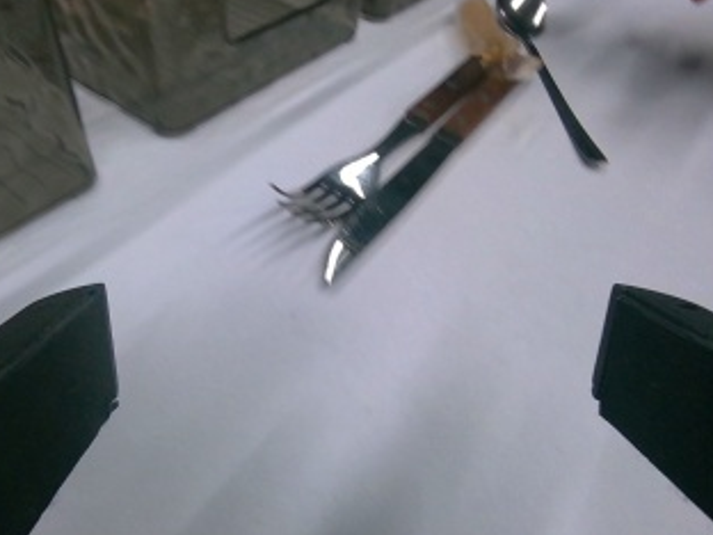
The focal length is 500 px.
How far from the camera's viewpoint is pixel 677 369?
76 millimetres

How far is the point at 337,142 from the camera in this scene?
0.232 m

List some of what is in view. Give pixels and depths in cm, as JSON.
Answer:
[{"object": "wood-handled steel knife", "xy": [389, 200], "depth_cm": 20.7}, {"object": "wood-handled steel fork", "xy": [343, 179], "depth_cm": 21.3}]

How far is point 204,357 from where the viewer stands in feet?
0.494

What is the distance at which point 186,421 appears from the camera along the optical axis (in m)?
0.137

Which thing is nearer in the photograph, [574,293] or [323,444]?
[323,444]

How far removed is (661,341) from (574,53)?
0.311 meters

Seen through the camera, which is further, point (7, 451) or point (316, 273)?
point (316, 273)

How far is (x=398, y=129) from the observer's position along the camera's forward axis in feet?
0.781

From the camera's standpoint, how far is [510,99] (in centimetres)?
28.4

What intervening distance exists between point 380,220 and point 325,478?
10.2cm

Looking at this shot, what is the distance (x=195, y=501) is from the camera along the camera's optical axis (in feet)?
0.407

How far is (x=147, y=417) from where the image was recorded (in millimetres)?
135

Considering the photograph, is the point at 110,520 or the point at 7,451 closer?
the point at 7,451

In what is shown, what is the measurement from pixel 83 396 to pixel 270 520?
72 mm

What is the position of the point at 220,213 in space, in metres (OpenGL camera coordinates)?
(-0.053, 0.021, -0.190)

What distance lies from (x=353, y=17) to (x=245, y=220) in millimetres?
164

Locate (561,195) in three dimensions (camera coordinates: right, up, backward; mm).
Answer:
(92, 33, -234)
